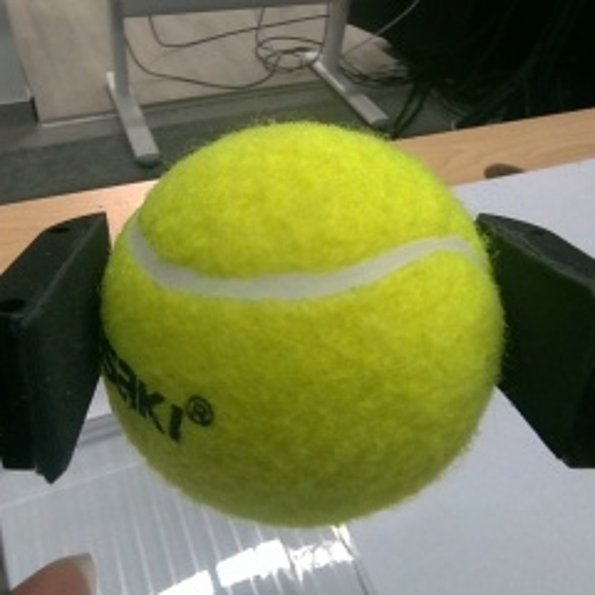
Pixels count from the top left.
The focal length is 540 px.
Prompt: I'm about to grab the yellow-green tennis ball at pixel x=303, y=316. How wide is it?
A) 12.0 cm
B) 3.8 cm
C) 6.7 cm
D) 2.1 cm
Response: C)

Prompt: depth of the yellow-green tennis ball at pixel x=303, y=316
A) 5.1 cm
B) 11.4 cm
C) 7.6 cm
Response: C)

